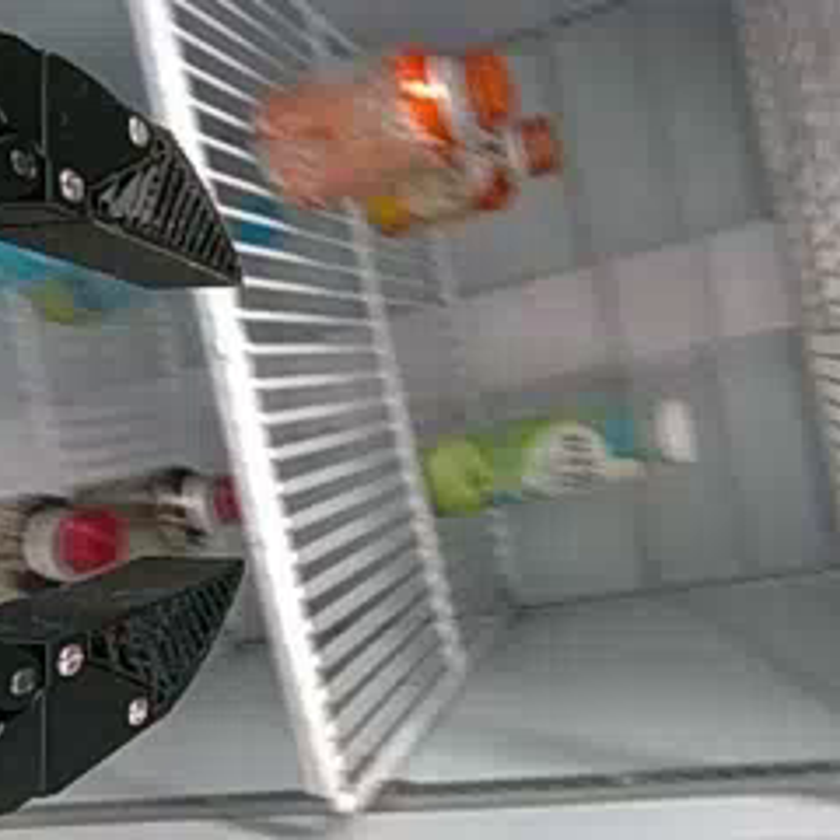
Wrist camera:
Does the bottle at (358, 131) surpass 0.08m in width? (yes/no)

No

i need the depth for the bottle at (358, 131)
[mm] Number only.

372

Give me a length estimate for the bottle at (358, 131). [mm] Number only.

128

